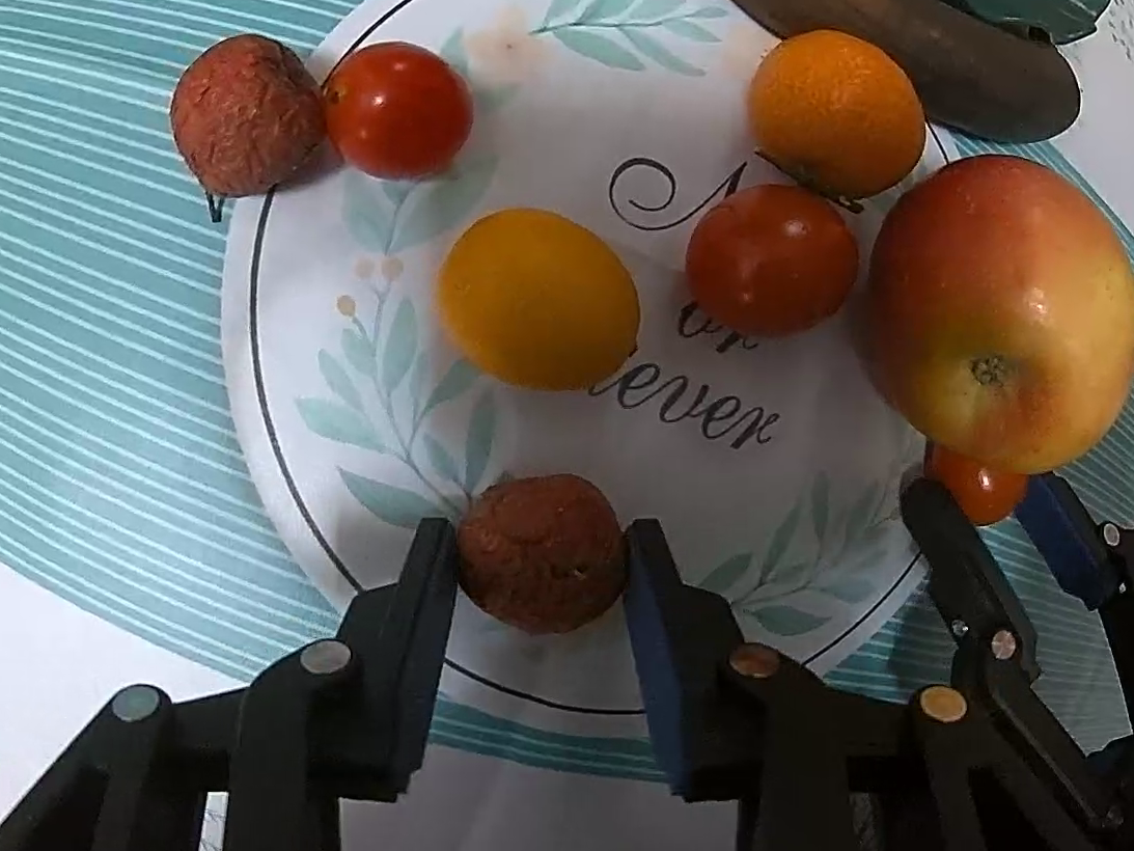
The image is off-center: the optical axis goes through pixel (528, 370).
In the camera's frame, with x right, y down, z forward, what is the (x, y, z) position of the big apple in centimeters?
[8.7, -1.0, 9.4]
